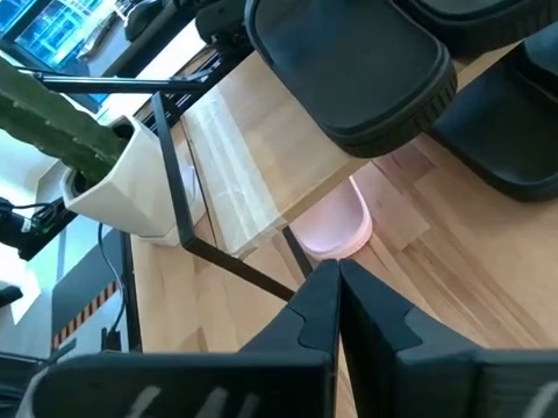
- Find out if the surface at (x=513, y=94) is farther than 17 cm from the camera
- Yes
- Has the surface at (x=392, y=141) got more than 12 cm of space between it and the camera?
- Yes
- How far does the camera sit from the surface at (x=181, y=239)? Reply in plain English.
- Depth: 22.8 cm.
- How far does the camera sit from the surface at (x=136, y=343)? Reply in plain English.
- Close to 48.5 cm.
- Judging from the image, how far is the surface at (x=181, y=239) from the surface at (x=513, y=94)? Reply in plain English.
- About 30.1 cm apart.
